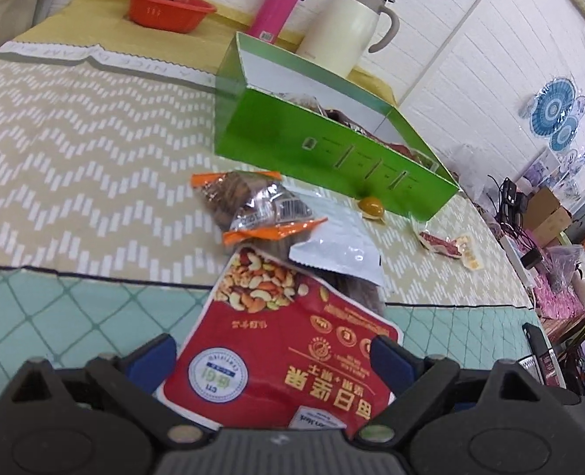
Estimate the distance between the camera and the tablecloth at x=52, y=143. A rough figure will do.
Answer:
189 millimetres
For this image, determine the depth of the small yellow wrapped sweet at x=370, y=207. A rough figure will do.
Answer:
327 millimetres
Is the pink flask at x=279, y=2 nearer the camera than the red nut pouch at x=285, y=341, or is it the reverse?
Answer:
the red nut pouch
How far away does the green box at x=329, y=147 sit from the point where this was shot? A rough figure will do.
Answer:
287 millimetres
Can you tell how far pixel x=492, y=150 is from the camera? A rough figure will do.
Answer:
1122 millimetres
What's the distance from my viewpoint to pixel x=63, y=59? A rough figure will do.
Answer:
268 millimetres
